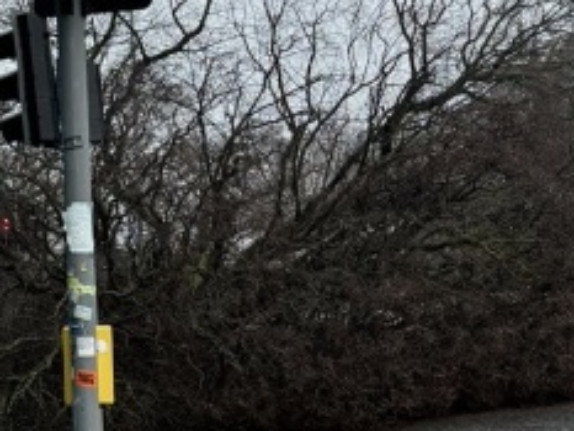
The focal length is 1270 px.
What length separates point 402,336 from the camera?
53.3ft

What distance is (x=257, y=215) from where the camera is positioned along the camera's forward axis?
55.2 ft

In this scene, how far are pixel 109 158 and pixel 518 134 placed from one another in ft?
17.9

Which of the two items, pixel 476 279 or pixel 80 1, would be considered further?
pixel 476 279

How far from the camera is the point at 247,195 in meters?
16.7

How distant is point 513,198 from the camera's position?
17.1 m

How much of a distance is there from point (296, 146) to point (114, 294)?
3.24m

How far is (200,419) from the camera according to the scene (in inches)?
646

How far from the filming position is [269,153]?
17171 millimetres

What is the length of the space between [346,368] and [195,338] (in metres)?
1.92

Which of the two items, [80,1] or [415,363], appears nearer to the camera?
[80,1]

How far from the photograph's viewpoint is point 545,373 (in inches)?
670

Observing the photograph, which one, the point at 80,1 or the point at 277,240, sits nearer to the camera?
the point at 80,1

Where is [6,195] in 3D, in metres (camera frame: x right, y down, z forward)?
(-3.50, -0.25, 16.00)

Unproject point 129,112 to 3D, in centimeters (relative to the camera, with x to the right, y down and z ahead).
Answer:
(-201, -133, 1635)

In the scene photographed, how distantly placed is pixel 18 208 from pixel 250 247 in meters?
2.98

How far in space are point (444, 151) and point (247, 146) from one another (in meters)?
2.65

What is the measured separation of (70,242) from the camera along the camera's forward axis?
5957mm

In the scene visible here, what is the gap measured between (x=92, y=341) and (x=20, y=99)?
1.19 meters

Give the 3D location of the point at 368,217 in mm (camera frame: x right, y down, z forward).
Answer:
(1088, 33, 16940)

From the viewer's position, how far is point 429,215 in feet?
55.9
